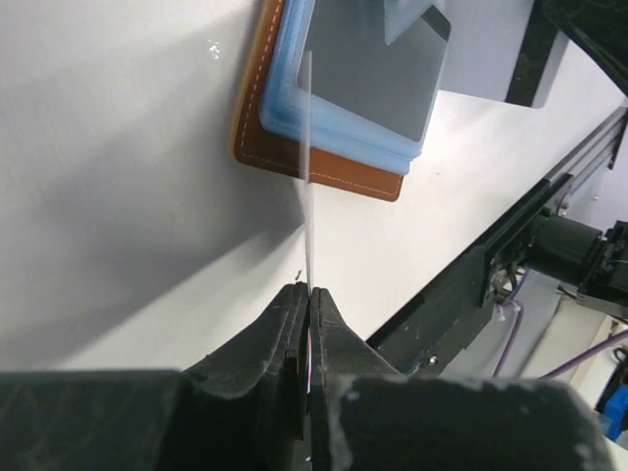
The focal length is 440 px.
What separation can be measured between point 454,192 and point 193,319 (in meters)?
0.197

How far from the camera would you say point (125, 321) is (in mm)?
145

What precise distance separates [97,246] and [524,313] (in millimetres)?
608

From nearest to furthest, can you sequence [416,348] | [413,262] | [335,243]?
[335,243]
[413,262]
[416,348]

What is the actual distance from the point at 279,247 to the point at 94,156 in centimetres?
8.5

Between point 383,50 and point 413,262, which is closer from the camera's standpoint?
point 383,50

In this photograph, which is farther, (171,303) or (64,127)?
(171,303)

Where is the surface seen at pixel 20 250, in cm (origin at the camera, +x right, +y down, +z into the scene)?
(-7.6, 0.4, 11.4)

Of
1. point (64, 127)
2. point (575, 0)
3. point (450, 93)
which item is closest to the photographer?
point (64, 127)

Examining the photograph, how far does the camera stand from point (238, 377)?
0.072 meters

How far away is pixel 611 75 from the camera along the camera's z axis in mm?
168

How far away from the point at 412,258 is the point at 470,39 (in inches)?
5.35

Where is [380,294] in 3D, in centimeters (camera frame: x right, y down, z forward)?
(4.2, 3.7, 27.1)

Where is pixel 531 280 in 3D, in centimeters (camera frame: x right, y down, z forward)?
(28.4, 5.9, 56.0)

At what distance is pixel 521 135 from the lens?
33.9 cm

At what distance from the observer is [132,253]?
13.7 cm

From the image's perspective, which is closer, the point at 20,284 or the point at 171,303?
the point at 20,284

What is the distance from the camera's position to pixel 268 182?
167mm

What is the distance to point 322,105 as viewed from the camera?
0.155m

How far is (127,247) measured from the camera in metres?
0.136

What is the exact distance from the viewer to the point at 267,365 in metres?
0.080

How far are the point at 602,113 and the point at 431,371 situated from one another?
14.54 inches

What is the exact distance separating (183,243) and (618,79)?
0.176m
